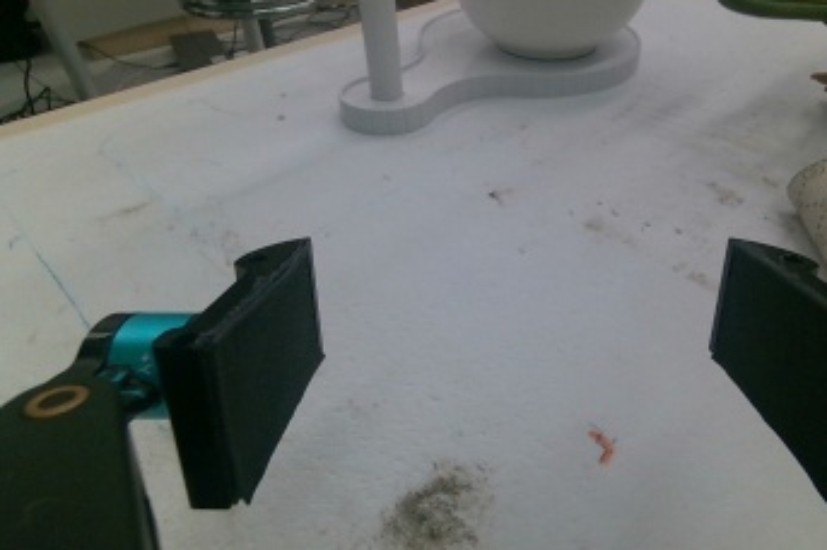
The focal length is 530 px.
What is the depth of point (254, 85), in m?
0.36
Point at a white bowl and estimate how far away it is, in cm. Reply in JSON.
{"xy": [550, 15], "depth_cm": 32.3}
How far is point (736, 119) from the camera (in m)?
0.33
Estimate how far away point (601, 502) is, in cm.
14.8
